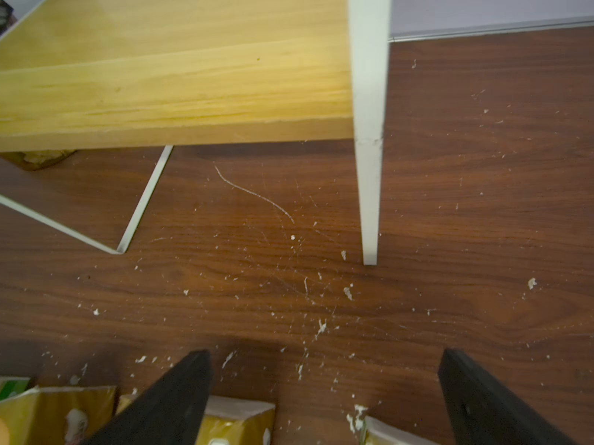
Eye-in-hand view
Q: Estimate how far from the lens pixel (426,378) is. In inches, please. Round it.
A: About 8 in.
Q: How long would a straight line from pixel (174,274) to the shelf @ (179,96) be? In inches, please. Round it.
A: About 8 in.
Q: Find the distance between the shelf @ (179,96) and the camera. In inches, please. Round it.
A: About 6 in.
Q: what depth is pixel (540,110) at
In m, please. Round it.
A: About 0.29 m.
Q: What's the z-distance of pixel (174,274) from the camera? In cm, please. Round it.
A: About 29 cm.
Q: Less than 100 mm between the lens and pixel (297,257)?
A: Nope.
